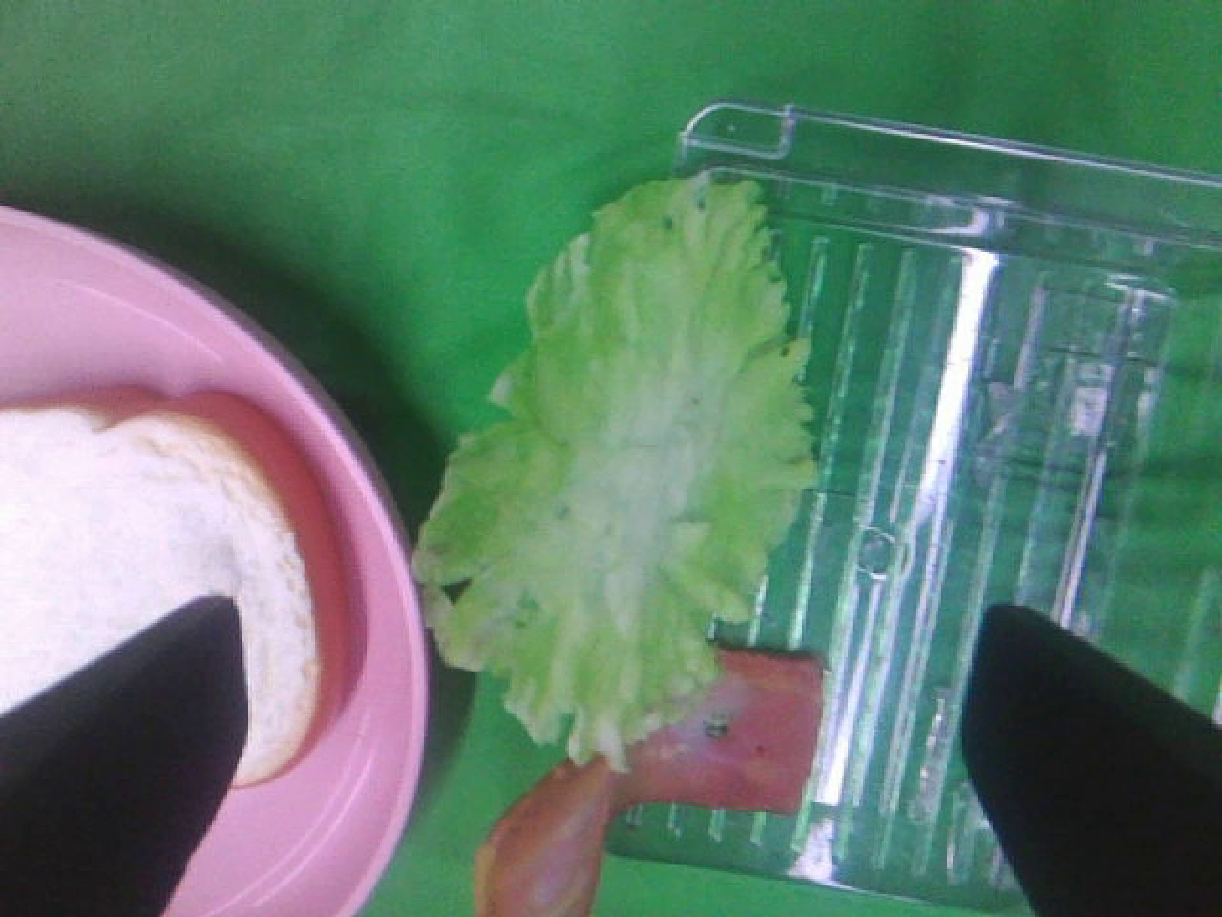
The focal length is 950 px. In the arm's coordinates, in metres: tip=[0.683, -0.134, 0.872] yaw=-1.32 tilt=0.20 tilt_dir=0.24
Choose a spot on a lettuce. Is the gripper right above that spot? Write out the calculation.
Lettuce: at (613, 516)
Where the gripper would land: (604, 542)
Offset right in the image ≈ 0.002 m
Offset up in the image ≈ 0.004 m
Image right, in the arm's axes = (cos(yaw), sin(yaw)) = (cos(-1.32), sin(-1.32)) = (0.248, -0.969)
Image up, in the arm's axes = (-sin(yaw), cos(yaw)) = (0.969, 0.248)
Move = offset right * image right + offset up * image up = 0.002 * (0.248, -0.969) + 0.004 * (0.969, 0.248) = (0.004, -0.001) m
Target = tip + move = (0.683, -0.134) + (0.004, -0.001) = (0.687, -0.135) m
Length of the move = sqrt(0.004^2 + (-0.001)^2) = 0.004 m
Lined up (within 0.02 m)? 0.004 < 0.02, so yes
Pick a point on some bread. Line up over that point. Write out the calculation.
Bread: at (138, 511)
Where the gripper would land: (604, 542)
Offset right in the image ≈ -0.103 m
Offset up in the image ≈ -0.004 m
Image right, in the arm's axes = (cos(yaw), sin(yaw)) = (cos(-1.32), sin(-1.32)) = (0.248, -0.969)
Image up, in the arm's axes = (-sin(yaw), cos(yaw)) = (0.969, 0.248)
Move = offset right * image right + offset up * image up = -0.103 * (0.248, -0.969) + (-0.004) * (0.969, 0.248) = (-0.029, 0.099) m
Target = tip + move = (0.683, -0.134) + (-0.029, 0.099) = (0.654, -0.035) m
Length of the move = sqrt((-0.029)^2 + 0.099^2) = 0.103 m
Lined up before the move (within 0.02 m)? 0.103 >= 0.02, so no
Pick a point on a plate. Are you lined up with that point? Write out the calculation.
Plate: at (96, 314)
Where the gripper would land: (604, 542)
Offset right in the image ≈ -0.116 m
Offset up in the image ≈ 0.038 m
Image right, in the arm's axes = (cos(yaw), sin(yaw)) = (cos(-1.32), sin(-1.32)) = (0.248, -0.969)
Image up, in the arm's axes = (-sin(yaw), cos(yaw)) = (0.969, 0.248)
Move = offset right * image right + offset up * image up = -0.116 * (0.248, -0.969) + 0.038 * (0.969, 0.248) = (0.008, 0.122) m
Target = tip + move = (0.683, -0.134) + (0.008, 0.122) = (0.691, -0.012) m
Length of the move = sqrt(0.008^2 + 0.122^2) = 0.122 m
Lined up (within 0.02 m)? 0.122 >= 0.02, so no
